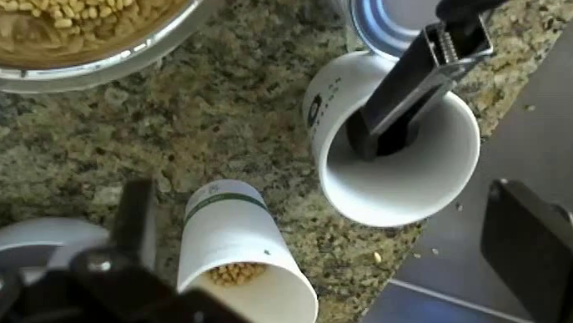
1. By how much does the camera's distance to the spot at (571, 7) exceed its distance to the spot at (532, 260)?
A) 509mm
B) 168mm
C) 292mm
C
2. closest to cam between the spot at (283, 52) and the spot at (439, 272)?
A) the spot at (283, 52)
B) the spot at (439, 272)
A
3. Hey, which is nearer the camera, the spot at (130, 13) or the spot at (184, 137)?
A) the spot at (184, 137)
B) the spot at (130, 13)
B
